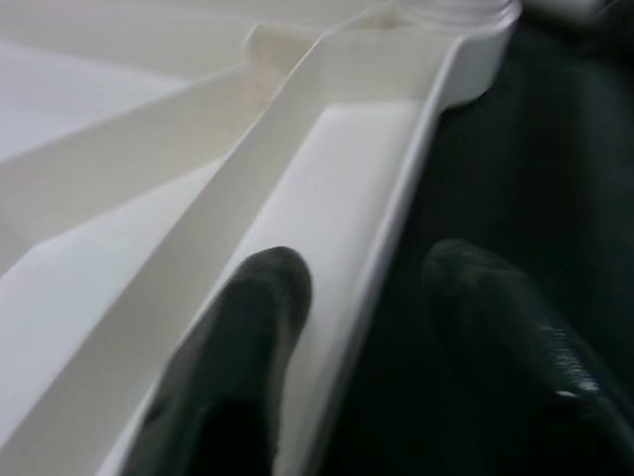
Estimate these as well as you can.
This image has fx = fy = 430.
- Find the depth of the spot at pixel <374, 152>. Reply in plain English.
- The camera is 6.9 inches from the spot at pixel <374, 152>.
- How far off is the spot at pixel <369, 169> from whoever took this picture? Reply in plain English.
- The camera is 6.7 inches from the spot at pixel <369, 169>.
- So how far away from us is the spot at pixel <471, 250> in this picture? Reply in plain English.
- I'd say 3.4 inches.
- distance from camera to the spot at pixel <103, 252>? Reply in plain English.
- Estimated at 6.0 inches.
- Tell me the distance between the spot at pixel <471, 250> and the spot at pixel <103, 252>. Reply in plain English.
- Looks like 4.9 inches.
- Tell me the distance between the spot at pixel <271, 114> and the spot at pixel <369, 169>. Reply in plain English.
- Roughly 1.7 inches in a straight line.
- closer to camera: the spot at pixel <271, 114> or the spot at pixel <303, 278>? Reply in plain English.
- The spot at pixel <303, 278> is the nearer one.
- Checking: how far is the spot at pixel <340, 85> from my camera right now? Reply in plain English.
- Looks like 7.7 inches.
